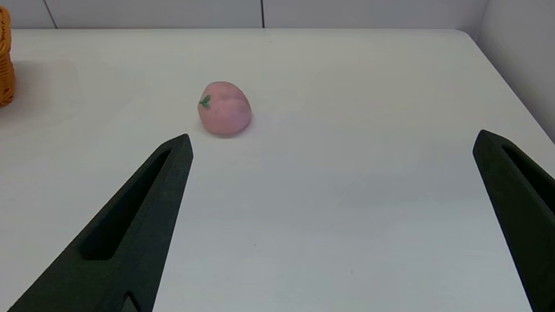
What is the distance between the camera and the point at (198, 51)? No need to be exact. Tell me briefly. Roughly 24 inches from the viewpoint.
I'd like the distance from the camera to the point at (553, 11). No need to be exact. Tell me briefly. The camera is 17 inches from the point at (553, 11).
Say whether the point at (421, 78) is located less than 50 inches from the camera that shot this. yes
Is the distance from the camera to the point at (222, 197) greater than the distance to the point at (217, 140)? no
Tell me the distance from the viewpoint to the point at (421, 161). No need to be exact. Tell me briefly. The point at (421, 161) sits about 15 inches away.
